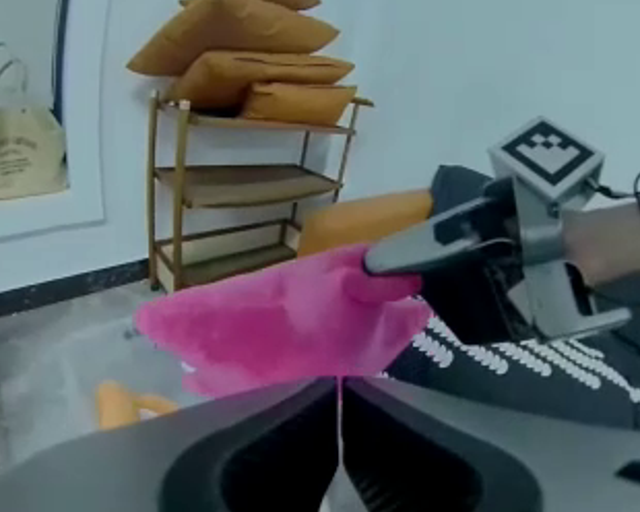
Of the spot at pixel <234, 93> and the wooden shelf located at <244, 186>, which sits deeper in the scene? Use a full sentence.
When the spot at pixel <234, 93> and the wooden shelf located at <244, 186> are compared by camera distance, the farther is the wooden shelf located at <244, 186>.
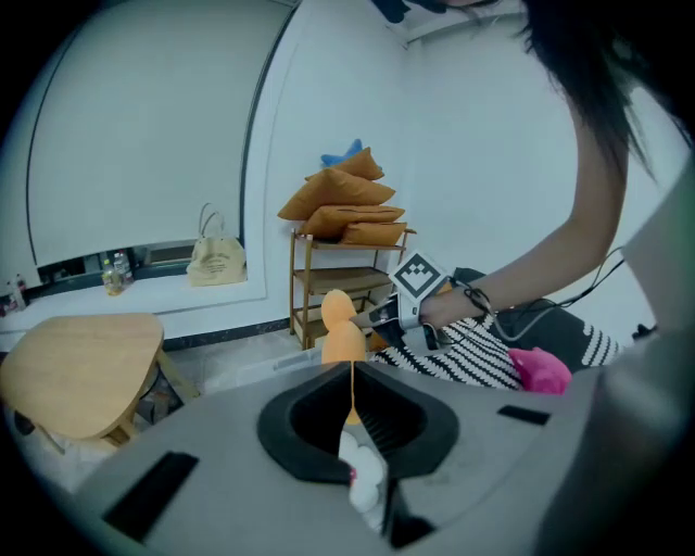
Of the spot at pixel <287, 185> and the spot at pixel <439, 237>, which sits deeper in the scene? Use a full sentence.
When the spot at pixel <287, 185> and the spot at pixel <439, 237> are compared by camera distance, the farther is the spot at pixel <439, 237>.
